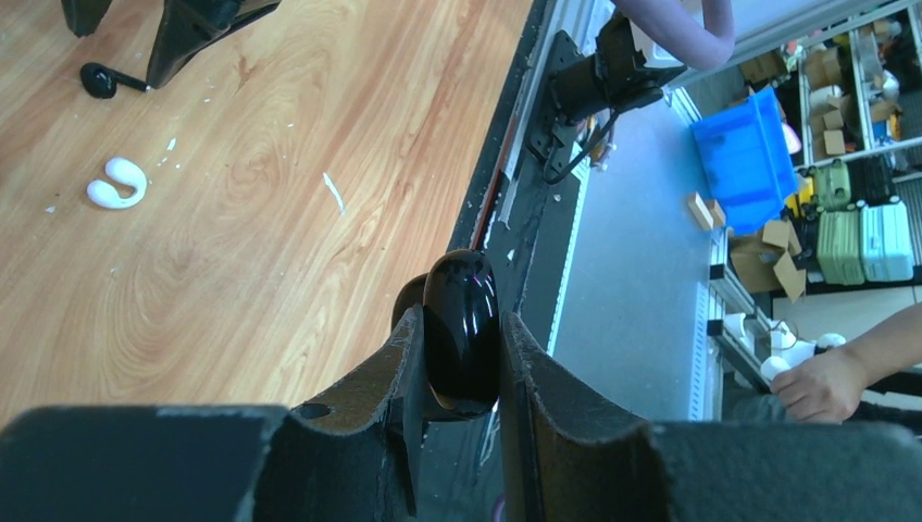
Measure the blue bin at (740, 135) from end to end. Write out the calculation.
Real size ≈ 21.3 cm
Edges: (732, 108), (766, 221)
Size in the image = √((766 - 732)² + (221 - 108)²) = 118 px
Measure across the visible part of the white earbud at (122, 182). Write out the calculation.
Real size ≈ 2.8 cm
Edges: (102, 206), (137, 165)
Size in the image = √((137 - 102)² + (206 - 165)²) = 54 px
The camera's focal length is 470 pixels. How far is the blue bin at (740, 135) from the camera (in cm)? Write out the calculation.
Depth = focal length × real size / size in the image = 470 × 21.3 / 118 = 84.8 cm
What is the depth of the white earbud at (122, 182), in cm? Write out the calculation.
Depth = focal length × real size / size in the image = 470 × 2.8 / 54 = 24.4 cm
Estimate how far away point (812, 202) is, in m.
3.612
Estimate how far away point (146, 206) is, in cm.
26.6
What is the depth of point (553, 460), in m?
0.061
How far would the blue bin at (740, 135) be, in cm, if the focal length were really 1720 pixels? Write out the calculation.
Depth = focal length × real size / size in the image = 1720 × 21.3 / 118 = 310.5 cm
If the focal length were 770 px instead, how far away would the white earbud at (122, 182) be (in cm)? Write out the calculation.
Depth = focal length × real size / size in the image = 770 × 2.8 / 54 = 39.9 cm
